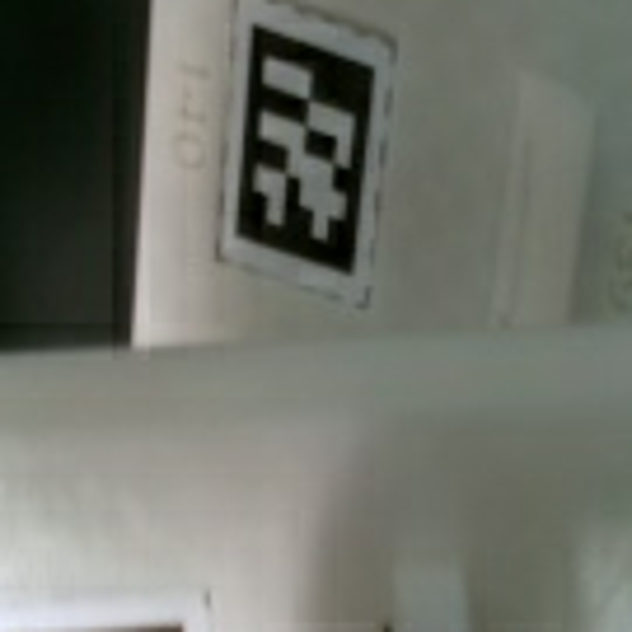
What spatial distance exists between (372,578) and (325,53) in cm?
6.1

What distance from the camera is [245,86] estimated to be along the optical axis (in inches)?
4.77

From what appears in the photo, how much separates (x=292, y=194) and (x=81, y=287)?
0.042m

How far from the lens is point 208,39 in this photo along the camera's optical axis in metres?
0.120

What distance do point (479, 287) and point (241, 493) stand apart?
64 millimetres

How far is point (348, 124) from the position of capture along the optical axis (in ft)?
0.398

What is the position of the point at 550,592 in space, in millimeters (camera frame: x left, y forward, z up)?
(-23, 72, -16)

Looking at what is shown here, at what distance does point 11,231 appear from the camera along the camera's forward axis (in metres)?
0.138

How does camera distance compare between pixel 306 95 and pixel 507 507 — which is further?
pixel 306 95

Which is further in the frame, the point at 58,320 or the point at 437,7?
the point at 58,320

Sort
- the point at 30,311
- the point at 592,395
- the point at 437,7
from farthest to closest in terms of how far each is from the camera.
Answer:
the point at 30,311 > the point at 437,7 > the point at 592,395

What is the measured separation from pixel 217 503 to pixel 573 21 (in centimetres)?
7.8

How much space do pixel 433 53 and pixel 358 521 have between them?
0.200 feet

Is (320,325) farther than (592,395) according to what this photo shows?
Yes

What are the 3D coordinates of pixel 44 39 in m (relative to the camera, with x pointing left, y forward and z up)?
(0.046, 0.132, 0.027)

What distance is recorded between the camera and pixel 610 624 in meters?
0.073

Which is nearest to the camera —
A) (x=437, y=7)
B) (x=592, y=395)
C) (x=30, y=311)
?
(x=592, y=395)

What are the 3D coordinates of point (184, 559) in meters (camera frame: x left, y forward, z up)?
(0.013, 0.073, -0.013)

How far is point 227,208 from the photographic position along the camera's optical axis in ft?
0.408

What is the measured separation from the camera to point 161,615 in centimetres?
7.5

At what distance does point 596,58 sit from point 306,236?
0.051 meters

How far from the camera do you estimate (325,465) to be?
7.1cm

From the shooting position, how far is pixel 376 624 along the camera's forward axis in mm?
74
